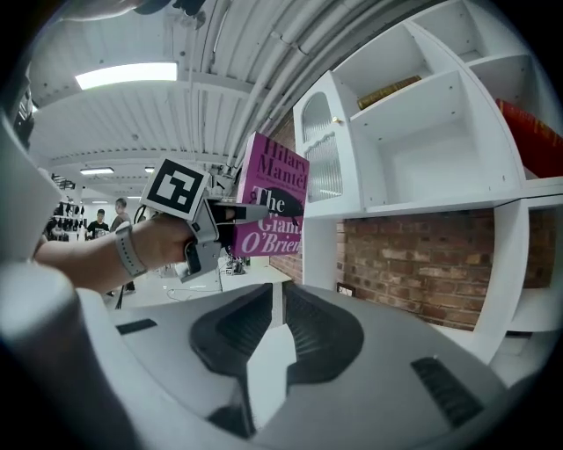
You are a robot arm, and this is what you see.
How far back from pixel (313, 163) is pixel (283, 269) along the optical axis?
Answer: 0.822 m.
Which is at a greater distance from the camera, pixel (354, 210) or pixel (307, 290)?
Answer: Pixel (354, 210).
Which is the far one, pixel (368, 145) or pixel (340, 223)?
Answer: Pixel (340, 223).
For this image, determine the depth of pixel (254, 342).
Answer: 0.079 m.
Pixel (254, 342) is how far from pixel (340, 223)?
Answer: 0.781 m.
